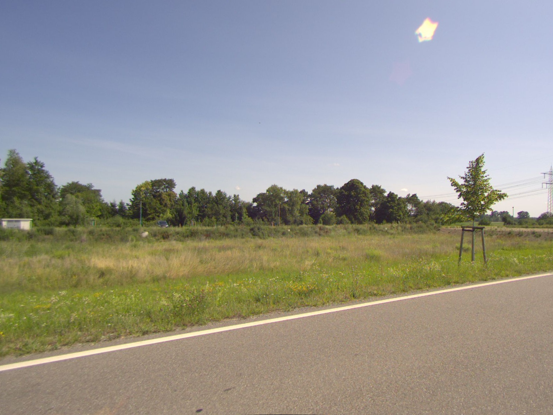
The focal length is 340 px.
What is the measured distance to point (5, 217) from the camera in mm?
50298

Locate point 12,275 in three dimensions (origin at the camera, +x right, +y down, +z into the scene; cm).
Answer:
(-1303, 321, 1712)

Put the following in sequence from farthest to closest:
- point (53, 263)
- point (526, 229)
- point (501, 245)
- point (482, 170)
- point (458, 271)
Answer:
point (526, 229) > point (501, 245) > point (53, 263) > point (482, 170) > point (458, 271)

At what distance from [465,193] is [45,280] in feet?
65.2

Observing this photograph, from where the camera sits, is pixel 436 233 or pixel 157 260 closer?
pixel 157 260

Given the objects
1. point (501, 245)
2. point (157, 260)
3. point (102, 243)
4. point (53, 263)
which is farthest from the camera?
point (501, 245)

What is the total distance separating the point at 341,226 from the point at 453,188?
52.7 metres

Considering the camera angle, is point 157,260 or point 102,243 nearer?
point 157,260

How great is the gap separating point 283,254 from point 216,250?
5.65 m

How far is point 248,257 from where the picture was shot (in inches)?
1003

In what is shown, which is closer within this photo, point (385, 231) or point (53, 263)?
point (53, 263)

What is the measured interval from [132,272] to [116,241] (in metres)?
24.0

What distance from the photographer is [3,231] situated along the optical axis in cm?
4028

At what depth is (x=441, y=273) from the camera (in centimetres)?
773

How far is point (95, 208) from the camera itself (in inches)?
2206

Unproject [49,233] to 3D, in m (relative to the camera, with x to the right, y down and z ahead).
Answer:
(-28.28, 3.09, 43.16)

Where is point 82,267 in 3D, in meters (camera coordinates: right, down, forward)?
(-11.01, 3.27, 19.62)

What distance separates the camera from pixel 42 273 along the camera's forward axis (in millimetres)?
18163

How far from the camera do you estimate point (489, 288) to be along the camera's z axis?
21.6 feet

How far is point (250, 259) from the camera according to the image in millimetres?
25026

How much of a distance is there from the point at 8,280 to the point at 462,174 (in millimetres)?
20542

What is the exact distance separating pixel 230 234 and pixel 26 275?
119ft

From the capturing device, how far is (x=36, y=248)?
28.9 meters
